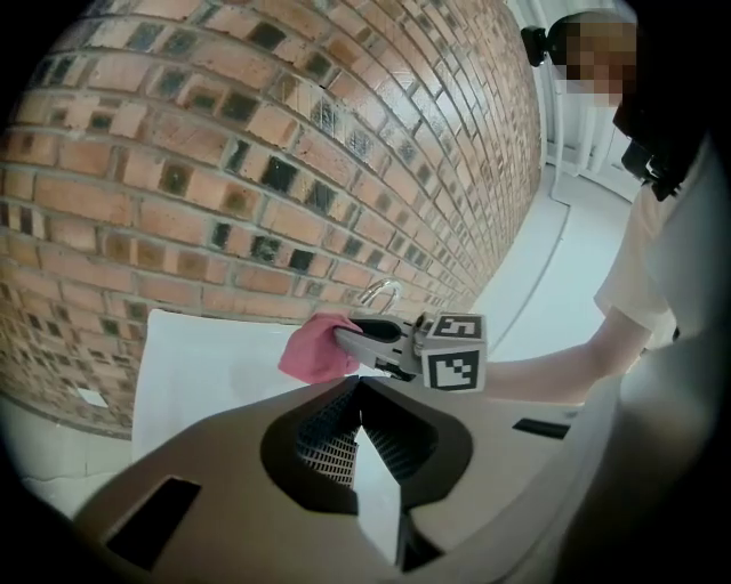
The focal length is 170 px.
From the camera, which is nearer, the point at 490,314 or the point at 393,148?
the point at 393,148

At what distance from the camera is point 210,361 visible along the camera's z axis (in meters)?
0.24

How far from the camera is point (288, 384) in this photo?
0.32 m

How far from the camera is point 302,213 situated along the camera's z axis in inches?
10.93

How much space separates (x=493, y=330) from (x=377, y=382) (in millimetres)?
1682

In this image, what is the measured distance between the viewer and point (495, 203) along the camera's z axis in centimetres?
65.6

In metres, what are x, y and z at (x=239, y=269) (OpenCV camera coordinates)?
(-0.217, -0.032, 0.267)

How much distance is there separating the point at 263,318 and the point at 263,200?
0.25 meters

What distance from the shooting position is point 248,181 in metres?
0.20

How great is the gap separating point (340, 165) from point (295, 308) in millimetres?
312

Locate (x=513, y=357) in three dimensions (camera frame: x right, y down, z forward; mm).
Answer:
(1278, 595, 1120)

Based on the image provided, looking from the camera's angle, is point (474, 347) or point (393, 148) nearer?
point (474, 347)

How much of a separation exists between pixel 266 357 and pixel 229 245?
236mm

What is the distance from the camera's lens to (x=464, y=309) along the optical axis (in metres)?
1.33

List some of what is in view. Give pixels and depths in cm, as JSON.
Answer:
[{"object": "cloth", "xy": [315, 349], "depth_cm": 23.4}]

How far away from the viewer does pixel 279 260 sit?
302mm

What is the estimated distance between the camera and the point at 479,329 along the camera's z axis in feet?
0.53
